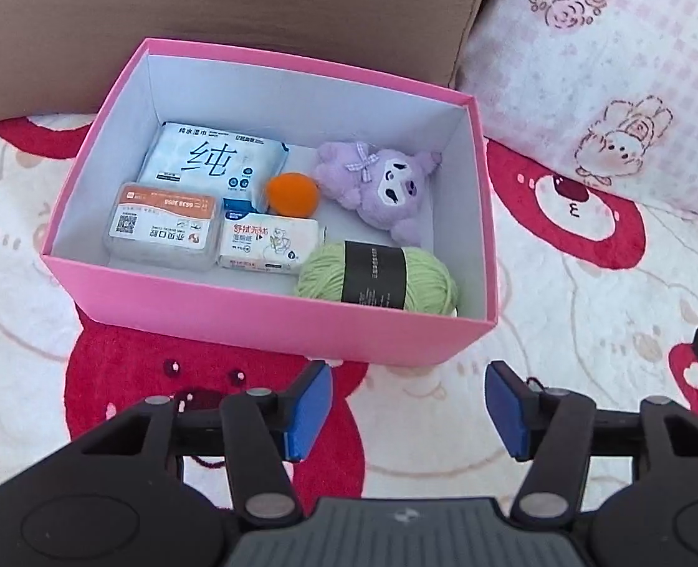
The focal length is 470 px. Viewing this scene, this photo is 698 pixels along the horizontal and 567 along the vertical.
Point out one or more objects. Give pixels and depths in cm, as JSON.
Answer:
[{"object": "pink box", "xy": [275, 324], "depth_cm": 29.1}, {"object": "orange ball", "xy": [292, 194], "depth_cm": 37.3}, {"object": "pink checked pillow", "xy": [680, 53], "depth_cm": 34.6}, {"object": "purple plush", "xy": [384, 184], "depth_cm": 38.8}, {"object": "small white pack", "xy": [269, 246], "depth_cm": 36.3}, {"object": "blue wipes pack", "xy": [213, 159], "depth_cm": 38.7}]

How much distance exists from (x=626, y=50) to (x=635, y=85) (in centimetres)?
4.3

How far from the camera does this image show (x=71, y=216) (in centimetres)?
26.8

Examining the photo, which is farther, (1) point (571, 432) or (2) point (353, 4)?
(2) point (353, 4)

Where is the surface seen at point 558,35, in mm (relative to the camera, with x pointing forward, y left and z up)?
(364, -194, 237)

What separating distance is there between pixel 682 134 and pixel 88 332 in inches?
25.06

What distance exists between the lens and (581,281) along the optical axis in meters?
0.434

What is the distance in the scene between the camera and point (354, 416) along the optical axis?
34.1 centimetres

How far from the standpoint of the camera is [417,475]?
32.6 centimetres

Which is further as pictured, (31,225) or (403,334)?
(31,225)

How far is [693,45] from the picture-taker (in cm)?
33.4

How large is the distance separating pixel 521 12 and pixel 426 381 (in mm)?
350

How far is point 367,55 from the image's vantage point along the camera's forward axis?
373 mm

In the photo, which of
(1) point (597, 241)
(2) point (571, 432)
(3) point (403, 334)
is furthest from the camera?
(1) point (597, 241)

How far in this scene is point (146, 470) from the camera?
0.069 meters

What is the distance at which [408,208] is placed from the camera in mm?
392

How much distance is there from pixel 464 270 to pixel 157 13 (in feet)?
1.096

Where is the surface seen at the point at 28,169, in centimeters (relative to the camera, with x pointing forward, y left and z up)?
(36.5, 31.6, 10.4)
